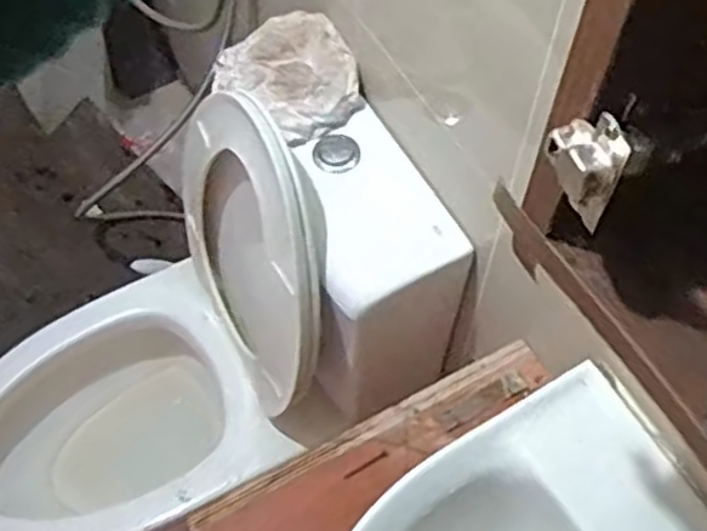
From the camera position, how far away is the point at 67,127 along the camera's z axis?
139.0 cm

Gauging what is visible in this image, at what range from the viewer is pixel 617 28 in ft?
1.037

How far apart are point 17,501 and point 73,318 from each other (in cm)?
31.6

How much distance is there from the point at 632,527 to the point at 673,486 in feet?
0.156

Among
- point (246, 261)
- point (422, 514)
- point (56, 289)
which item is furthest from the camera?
point (56, 289)

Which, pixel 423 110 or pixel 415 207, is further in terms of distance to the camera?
pixel 423 110

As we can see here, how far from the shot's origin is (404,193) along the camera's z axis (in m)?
0.893

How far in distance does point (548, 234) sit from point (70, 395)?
37.73 inches

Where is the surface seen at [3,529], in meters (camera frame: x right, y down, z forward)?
(-0.428, 0.322, 1.007)

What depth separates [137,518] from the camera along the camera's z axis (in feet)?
3.405

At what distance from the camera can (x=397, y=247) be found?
0.865 metres

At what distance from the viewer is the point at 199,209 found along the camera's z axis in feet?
3.542

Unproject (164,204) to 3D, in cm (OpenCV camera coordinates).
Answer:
(-37.0, -12.0, 159.6)

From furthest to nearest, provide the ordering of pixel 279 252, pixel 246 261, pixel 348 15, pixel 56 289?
pixel 56 289 > pixel 246 261 > pixel 348 15 > pixel 279 252

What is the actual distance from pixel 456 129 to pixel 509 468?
1.435 feet

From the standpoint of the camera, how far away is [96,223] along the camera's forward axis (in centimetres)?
139.2

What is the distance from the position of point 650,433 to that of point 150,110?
1.426 m

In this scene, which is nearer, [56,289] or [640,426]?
[640,426]

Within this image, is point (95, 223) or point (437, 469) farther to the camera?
point (95, 223)

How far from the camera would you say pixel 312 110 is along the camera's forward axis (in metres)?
0.928

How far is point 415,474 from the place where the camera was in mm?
684

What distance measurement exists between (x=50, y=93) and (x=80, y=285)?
1.231ft

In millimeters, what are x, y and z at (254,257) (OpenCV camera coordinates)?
(-134, -11, 1100)
